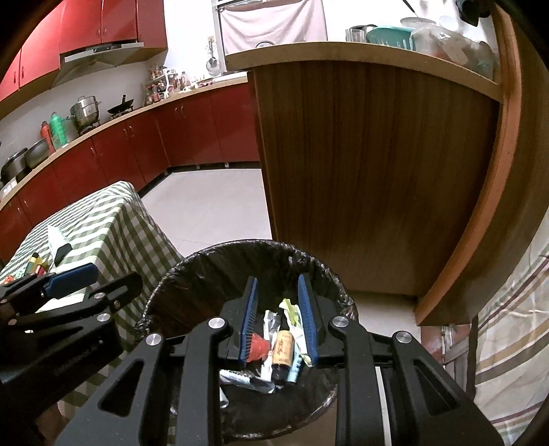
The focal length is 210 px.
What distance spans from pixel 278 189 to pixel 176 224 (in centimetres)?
98.5

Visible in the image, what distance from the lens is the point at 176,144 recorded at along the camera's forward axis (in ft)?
5.49

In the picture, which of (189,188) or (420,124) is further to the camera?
(189,188)

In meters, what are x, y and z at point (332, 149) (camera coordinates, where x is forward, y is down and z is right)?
(0.394, -0.165, 0.110)

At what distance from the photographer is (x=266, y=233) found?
1.08m

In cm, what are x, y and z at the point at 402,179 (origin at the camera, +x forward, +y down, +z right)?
(38.5, -11.1, 26.6)

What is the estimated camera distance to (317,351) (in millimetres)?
64

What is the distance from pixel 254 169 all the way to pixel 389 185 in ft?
4.61

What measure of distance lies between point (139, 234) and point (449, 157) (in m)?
0.61

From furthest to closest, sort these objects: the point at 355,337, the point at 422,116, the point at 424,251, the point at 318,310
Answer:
the point at 424,251
the point at 422,116
the point at 318,310
the point at 355,337

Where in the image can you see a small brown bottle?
(282, 350)

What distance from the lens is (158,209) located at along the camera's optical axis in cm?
139.9

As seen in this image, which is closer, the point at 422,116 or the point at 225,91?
the point at 422,116

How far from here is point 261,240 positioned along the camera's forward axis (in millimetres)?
249

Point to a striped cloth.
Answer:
[507, 326]

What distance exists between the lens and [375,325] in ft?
2.09

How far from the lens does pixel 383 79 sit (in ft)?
0.88

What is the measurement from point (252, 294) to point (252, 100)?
0.41 m

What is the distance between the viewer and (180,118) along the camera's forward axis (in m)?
1.49
